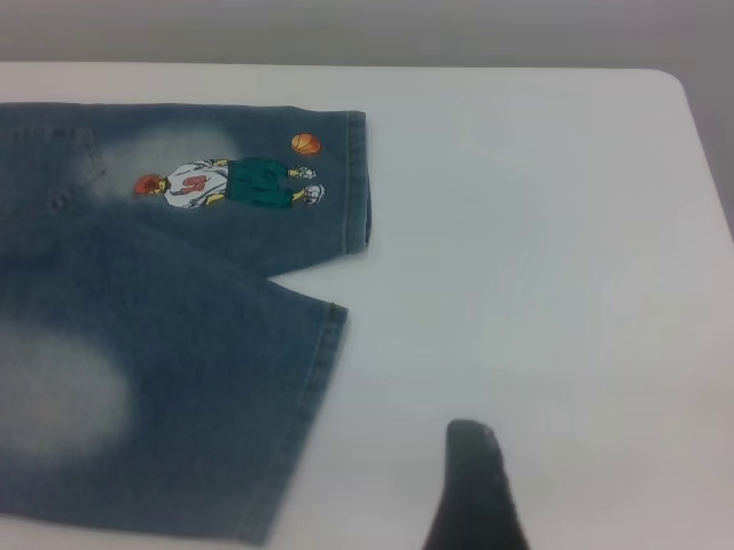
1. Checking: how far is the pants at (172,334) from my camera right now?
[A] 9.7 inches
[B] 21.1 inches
B
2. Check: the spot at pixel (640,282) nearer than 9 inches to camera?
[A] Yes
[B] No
B
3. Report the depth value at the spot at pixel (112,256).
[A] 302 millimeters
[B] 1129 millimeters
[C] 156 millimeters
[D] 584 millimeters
D
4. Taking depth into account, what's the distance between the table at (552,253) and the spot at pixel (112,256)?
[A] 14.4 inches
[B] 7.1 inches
A
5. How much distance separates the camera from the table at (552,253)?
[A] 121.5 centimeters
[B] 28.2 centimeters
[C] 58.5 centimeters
C
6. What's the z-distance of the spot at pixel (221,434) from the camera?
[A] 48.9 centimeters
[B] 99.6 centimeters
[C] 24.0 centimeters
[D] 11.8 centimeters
A
